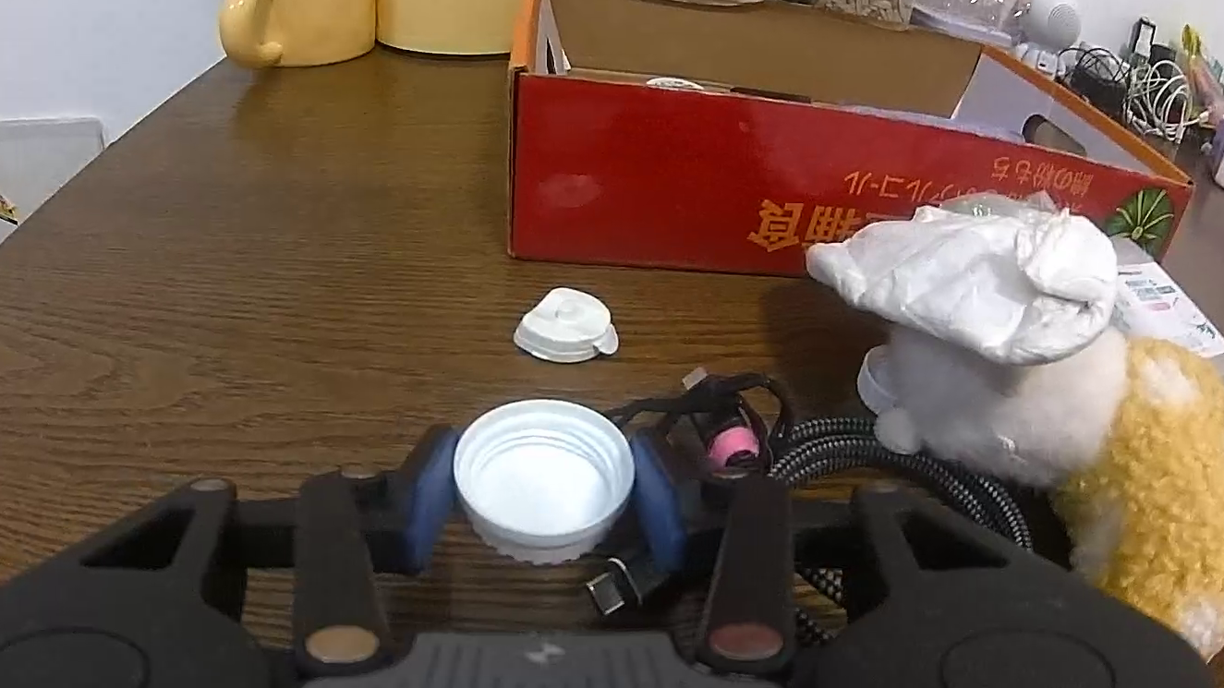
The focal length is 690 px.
Input: Moving the yellow mug toward the red box located at [733, 184]: is that a move to the left or to the right in this view?
Output: Right
Input: For moving the yellow mug to the small white lid, state the direction in the image: up or down.
Output: Down
Input: Tell me: is the plush toy closer to or farther from the camera than the small white lid?
Output: Closer
Input: To put the plush toy where the small white lid is, should it go right or left in the photo?
Output: Left
Input: Is the small white lid narrow enough to go between the gripper's fingers at their full opening of 15 millimeters? True or false?
Output: False
Input: depth check: moving the small white lid to the yellow mug, does it go closer to the camera or farther from it?
Output: Farther
Input: with the yellow mug as reference, is the plush toy up or down in the image
Output: Down
